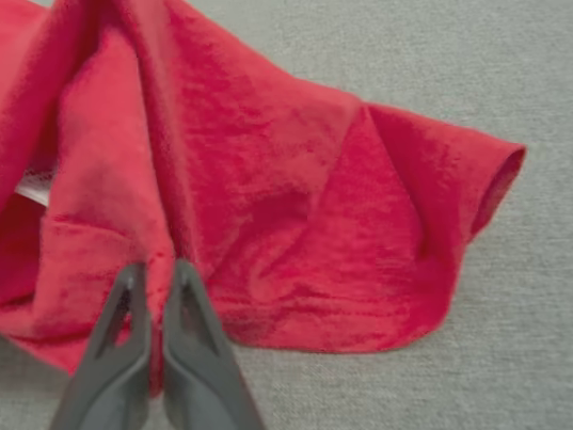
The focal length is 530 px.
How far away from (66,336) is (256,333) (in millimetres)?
60

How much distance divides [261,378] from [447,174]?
8.0cm

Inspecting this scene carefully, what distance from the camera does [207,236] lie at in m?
0.158

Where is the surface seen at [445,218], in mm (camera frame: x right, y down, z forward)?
(44, 1, 171)

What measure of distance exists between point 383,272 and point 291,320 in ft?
0.108

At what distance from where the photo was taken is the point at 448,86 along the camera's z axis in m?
0.268

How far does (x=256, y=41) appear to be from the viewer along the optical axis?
306 mm

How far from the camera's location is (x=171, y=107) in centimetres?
14.5

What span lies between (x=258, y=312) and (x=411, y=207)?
0.058 meters

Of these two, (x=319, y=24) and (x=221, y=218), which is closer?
(x=221, y=218)

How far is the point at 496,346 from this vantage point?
0.175 metres

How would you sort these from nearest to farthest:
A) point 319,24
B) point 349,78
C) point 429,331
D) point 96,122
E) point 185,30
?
1. point 96,122
2. point 185,30
3. point 429,331
4. point 349,78
5. point 319,24

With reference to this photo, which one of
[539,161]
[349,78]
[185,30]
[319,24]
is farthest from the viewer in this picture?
[319,24]

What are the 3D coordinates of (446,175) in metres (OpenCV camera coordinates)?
(0.044, -0.011, 0.168)

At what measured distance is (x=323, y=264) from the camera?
17.7 cm

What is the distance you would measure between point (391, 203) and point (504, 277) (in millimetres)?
44

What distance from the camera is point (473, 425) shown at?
6.24 inches

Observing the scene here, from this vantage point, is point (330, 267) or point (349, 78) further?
point (349, 78)

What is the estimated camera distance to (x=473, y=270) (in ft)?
0.632

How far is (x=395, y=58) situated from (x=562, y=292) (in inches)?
5.76

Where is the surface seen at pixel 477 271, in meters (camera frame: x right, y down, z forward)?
(0.059, 0.019, 0.192)

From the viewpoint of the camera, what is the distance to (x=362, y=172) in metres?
0.181

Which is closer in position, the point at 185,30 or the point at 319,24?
the point at 185,30
